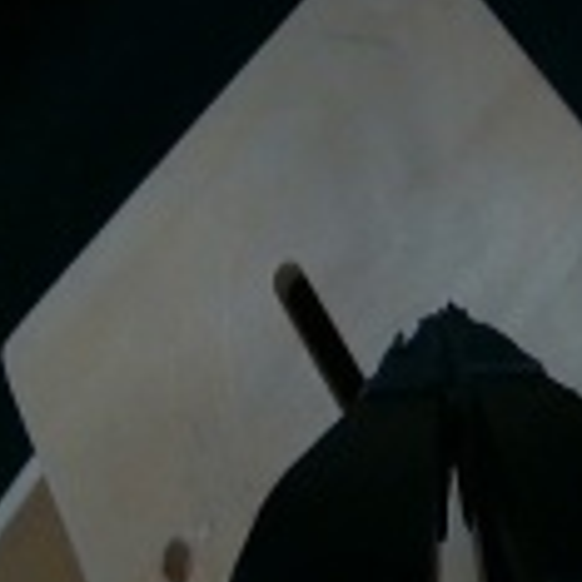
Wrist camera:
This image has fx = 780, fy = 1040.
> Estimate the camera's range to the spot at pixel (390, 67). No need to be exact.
Somewhere near 19 centimeters.
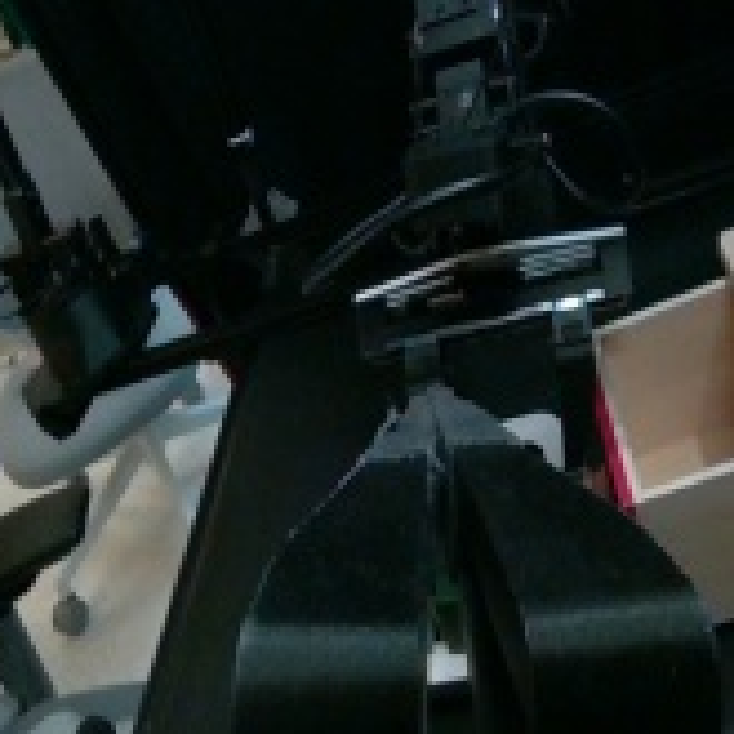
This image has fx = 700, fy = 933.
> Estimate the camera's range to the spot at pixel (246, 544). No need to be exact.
Somewhere near 59 centimeters.
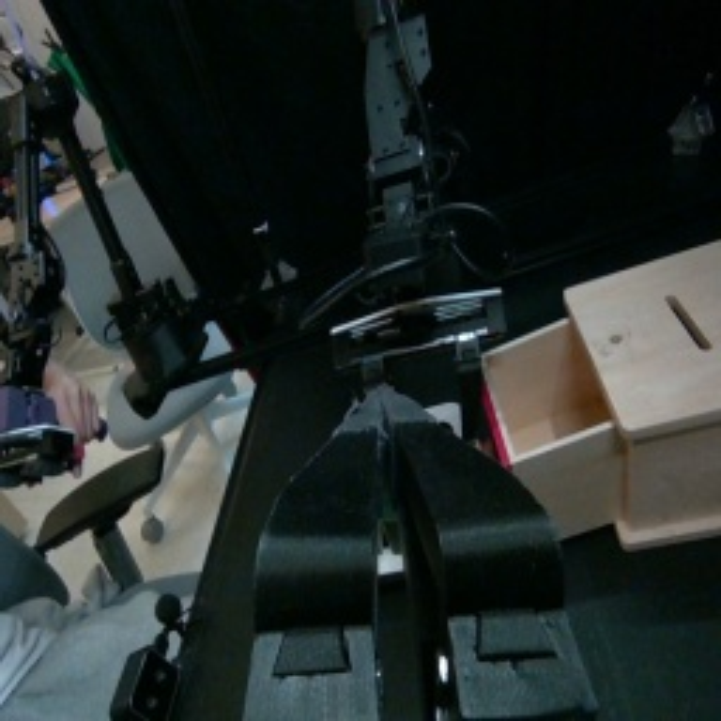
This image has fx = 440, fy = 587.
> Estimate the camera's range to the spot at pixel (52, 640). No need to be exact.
Somewhere near 64 centimeters.
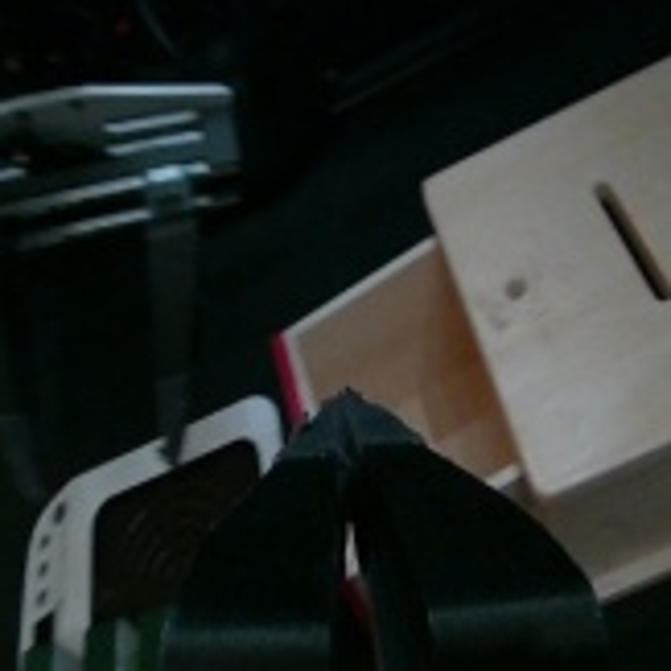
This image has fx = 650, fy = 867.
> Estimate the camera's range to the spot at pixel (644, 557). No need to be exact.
Somewhere near 32 centimeters.
